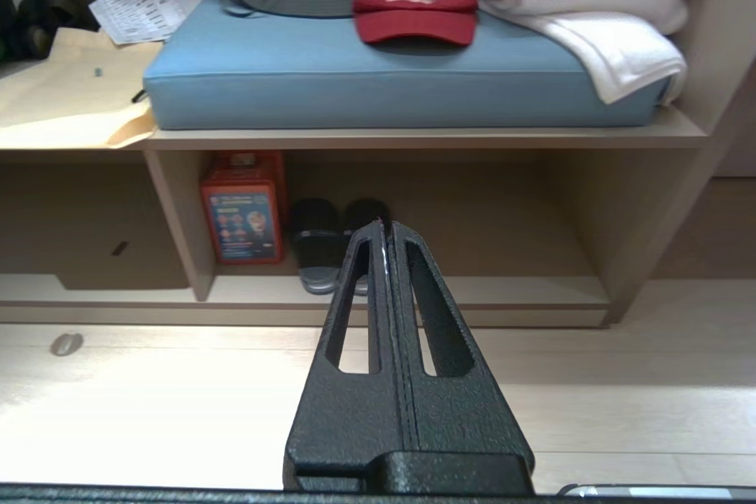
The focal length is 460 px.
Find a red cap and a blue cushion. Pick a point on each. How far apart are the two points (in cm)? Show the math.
Red cap: pixel (411, 23), depth ~ 61.5 cm
Blue cushion: pixel (258, 72), depth ~ 61.1 cm
Gap in the image plane ~ 21.6 cm
Depth gap = 61.5 - 61.1 = 0.4 cm
Straight-line distance = sqrt(gap in the image plane**2 + depth gap**2) = sqrt(21.6**2 + 0.4**2) = 21.6 cm
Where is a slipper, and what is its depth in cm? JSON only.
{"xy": [318, 240], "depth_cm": 95.7}
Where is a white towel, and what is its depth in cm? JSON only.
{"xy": [672, 22], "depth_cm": 67.5}
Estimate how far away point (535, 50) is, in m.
0.62
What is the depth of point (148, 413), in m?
0.80
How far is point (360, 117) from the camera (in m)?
0.64
